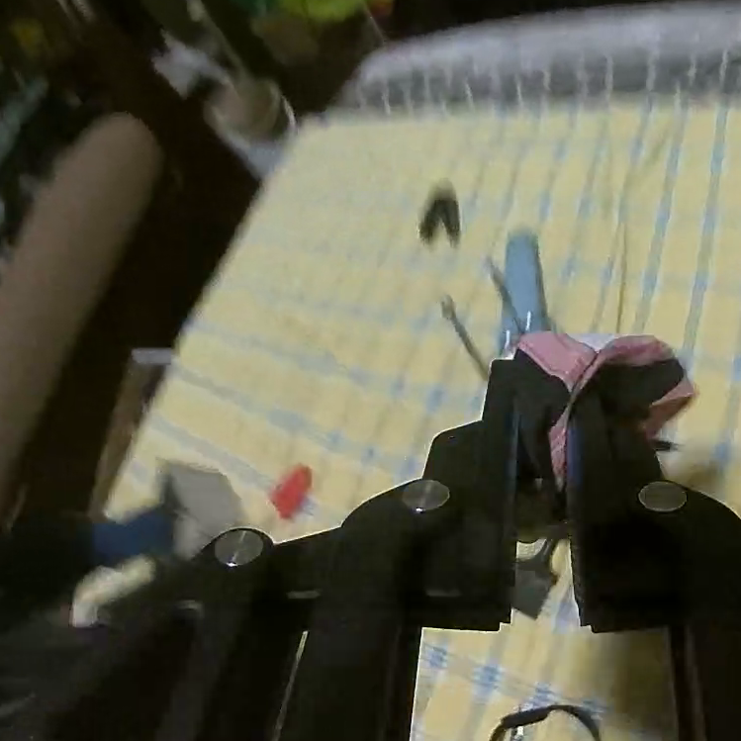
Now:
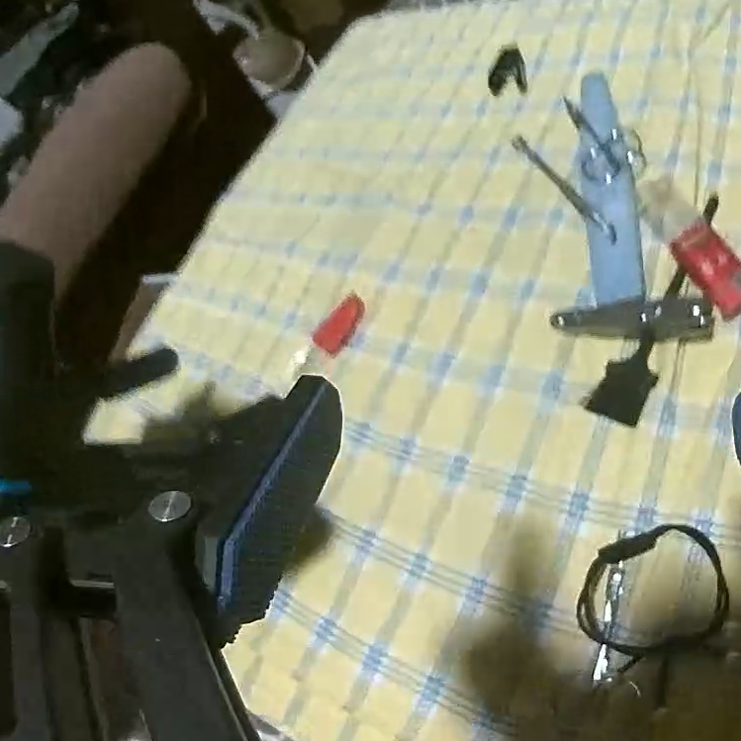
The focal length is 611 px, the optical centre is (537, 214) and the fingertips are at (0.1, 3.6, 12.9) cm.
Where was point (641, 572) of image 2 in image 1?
[536, 737]
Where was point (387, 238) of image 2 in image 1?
[329, 403]
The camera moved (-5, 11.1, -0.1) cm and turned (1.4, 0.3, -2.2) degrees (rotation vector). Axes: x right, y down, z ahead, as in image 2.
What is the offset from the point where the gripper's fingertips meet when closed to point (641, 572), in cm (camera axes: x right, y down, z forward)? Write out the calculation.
Match in image 1: (536, 737)
Lens distortion: too large to triangulate
Estimated depth ≈ 19.9 cm
Right of the camera ≈ 3.9 cm
Down from the camera ≈ 13.5 cm
Offset = (right, down, depth) − fingertips = (3.9, 13.5, 19.9) − (0.1, 3.6, 12.9) = (3.8, 9.9, 7.0) cm
Between the fingers? no
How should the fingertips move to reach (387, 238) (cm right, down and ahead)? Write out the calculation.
Match in image 1: (329, 403)
Lens distortion: too large to triangulate
Estimated depth ≈ 35.9 cm
Right of the camera ≈ -9.0 cm
Down from the camera ≈ 1.5 cm
Offset = (right, down, depth) − fingertips = (-9.0, 1.5, 35.9) − (0.1, 3.6, 12.9) = (-9.1, -2.1, 23.0) cm
Between the fingers? no
